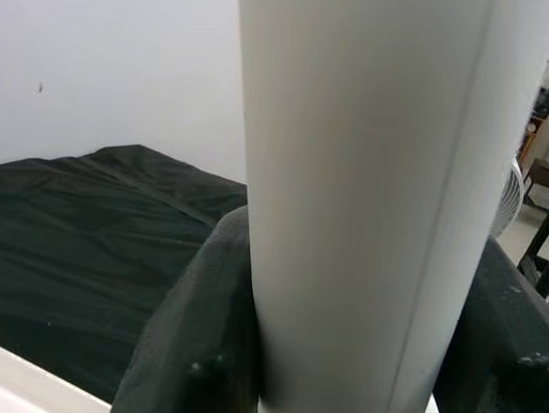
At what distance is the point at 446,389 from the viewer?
0.066 metres

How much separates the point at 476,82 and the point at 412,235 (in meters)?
0.019

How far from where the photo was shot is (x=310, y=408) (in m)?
0.068

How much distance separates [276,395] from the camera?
0.232 feet

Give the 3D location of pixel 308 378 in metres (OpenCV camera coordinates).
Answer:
(0.005, 0.025, 0.064)

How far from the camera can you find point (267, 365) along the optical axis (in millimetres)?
68

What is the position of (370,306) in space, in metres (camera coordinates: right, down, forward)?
(0.012, 0.013, 0.055)

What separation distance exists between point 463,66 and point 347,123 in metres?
0.014

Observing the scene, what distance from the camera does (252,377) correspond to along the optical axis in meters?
0.064

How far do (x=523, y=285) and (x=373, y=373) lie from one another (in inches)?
1.02

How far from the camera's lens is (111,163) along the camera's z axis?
70.7 centimetres

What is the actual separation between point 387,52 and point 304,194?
19mm

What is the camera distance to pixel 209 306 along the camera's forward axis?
0.059 meters

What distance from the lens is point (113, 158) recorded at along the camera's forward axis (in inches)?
27.99

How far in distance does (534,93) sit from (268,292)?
43 mm

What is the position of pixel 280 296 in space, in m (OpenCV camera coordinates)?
(0.001, 0.012, 0.059)

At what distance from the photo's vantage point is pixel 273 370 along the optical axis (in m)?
0.067

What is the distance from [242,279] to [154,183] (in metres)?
0.673
